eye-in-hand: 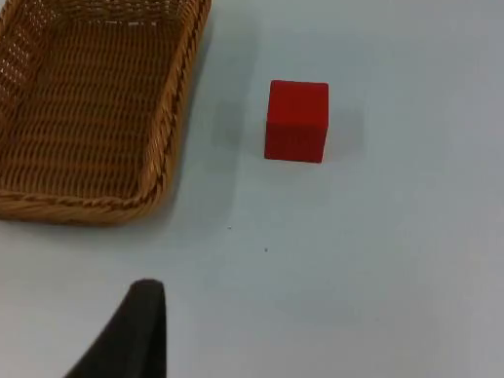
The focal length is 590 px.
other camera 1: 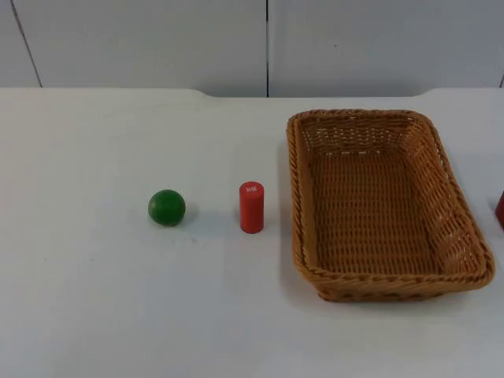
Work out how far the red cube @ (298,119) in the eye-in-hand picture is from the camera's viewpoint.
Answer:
0.476 meters.
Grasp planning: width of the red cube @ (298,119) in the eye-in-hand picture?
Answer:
0.049 meters.
